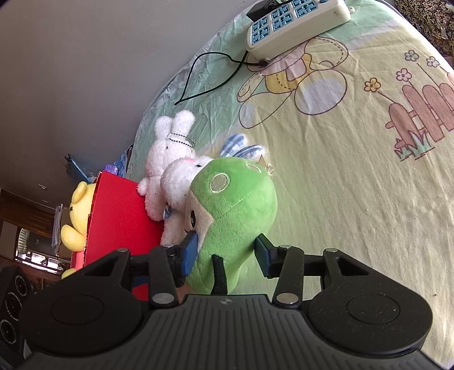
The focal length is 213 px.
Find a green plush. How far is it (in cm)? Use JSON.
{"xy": [238, 216], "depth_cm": 12.0}
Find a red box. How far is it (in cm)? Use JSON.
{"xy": [119, 216], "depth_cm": 27.5}
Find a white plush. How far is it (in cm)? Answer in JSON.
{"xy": [181, 182], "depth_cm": 20.8}
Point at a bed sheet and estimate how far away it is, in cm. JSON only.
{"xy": [340, 185], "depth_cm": 15.2}
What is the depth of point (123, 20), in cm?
38.5
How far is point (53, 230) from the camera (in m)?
1.139
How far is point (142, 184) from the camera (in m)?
0.301
